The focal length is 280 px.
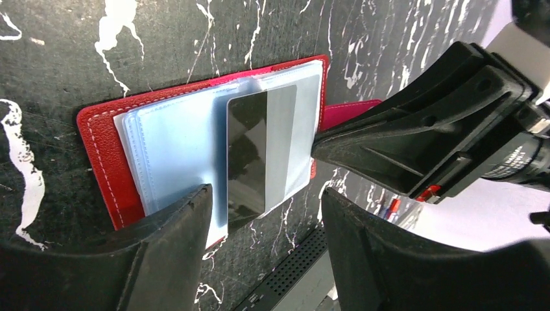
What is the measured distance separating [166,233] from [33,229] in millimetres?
62

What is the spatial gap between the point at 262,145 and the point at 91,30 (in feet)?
0.32

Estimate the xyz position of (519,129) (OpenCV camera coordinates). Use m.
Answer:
(0.143, -0.016, 0.158)

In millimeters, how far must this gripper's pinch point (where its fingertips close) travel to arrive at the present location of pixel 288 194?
63

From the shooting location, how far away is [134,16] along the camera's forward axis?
4.12 inches

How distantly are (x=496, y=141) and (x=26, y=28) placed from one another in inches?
9.11

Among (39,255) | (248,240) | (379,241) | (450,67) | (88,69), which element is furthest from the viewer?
(248,240)

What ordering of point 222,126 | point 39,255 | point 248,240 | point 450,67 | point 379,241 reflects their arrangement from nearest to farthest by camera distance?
point 39,255, point 379,241, point 222,126, point 450,67, point 248,240

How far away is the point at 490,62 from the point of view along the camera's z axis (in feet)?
0.55

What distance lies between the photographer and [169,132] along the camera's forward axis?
0.402ft

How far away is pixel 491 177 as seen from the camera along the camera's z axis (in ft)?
0.68

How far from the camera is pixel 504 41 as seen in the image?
0.17 meters

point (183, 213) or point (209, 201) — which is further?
point (209, 201)

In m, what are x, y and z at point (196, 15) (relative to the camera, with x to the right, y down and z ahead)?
(-0.032, -0.062, 0.122)

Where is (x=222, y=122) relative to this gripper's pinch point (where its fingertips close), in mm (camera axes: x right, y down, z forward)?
(-22, -36, -8)

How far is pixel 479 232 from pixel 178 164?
32.12 inches

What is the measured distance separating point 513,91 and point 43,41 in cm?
21.1

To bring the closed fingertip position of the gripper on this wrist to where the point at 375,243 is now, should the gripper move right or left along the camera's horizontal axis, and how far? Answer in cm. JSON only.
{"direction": "right", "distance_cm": 3.1}

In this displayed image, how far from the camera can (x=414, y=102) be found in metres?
0.19

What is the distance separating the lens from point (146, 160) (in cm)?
11.9

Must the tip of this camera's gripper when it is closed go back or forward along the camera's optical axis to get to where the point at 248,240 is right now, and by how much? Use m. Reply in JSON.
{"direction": "forward", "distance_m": 0.067}

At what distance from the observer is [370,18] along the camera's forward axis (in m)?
0.23

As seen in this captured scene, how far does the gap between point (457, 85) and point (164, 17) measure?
0.18 meters

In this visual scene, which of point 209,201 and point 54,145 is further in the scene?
point 209,201

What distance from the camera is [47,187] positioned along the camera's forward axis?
105 mm

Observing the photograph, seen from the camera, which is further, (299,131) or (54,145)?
(299,131)

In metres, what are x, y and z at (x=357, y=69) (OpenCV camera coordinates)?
(0.076, -0.077, 0.243)
